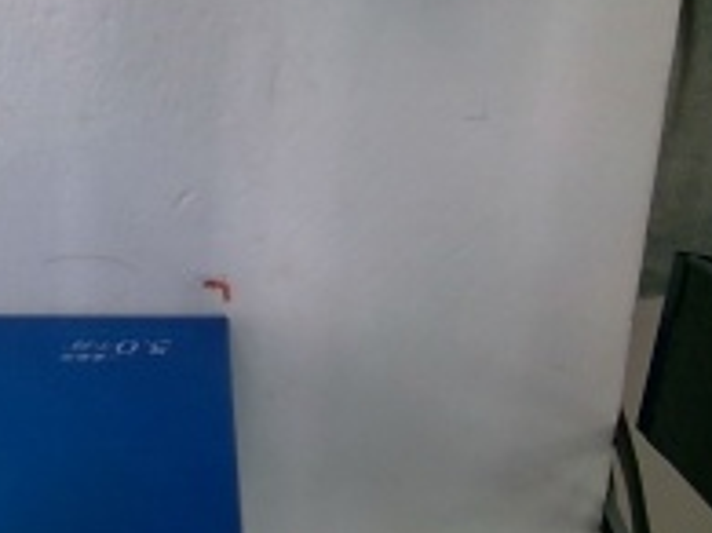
What's the range from the camera to the surface at [458, 202]?
A) 27.8 centimeters B) 13.6 centimeters
A
Which lies at a shorter distance from the camera: the surface at [505, 52] or the surface at [596, 418]?
A) the surface at [505, 52] B) the surface at [596, 418]
A
How far away does the surface at [12, 169] sit from the point where this was shot?
A) 24.5 centimeters B) 17.0 centimeters
A
Estimate how far from the lens the surface at [348, 326] is.
A) 15.1 centimeters B) 28.4 centimeters C) 8.0 centimeters
B
Could you estimate how far the surface at [618, 104] is from the camera?
A) 27.8 centimeters B) 81.2 centimeters C) 16.2 centimeters D) 47.5 centimeters
A
The surface at [618, 104] and the surface at [596, 418]: distance?
A) 21.7 centimeters B) 79.6 centimeters C) 11.4 centimeters D) 41.6 centimeters
C
What distance is the surface at [286, 16] from the camera at?
A) 41.1 centimeters B) 24.8 centimeters C) 112.3 centimeters D) 67.9 centimeters
B
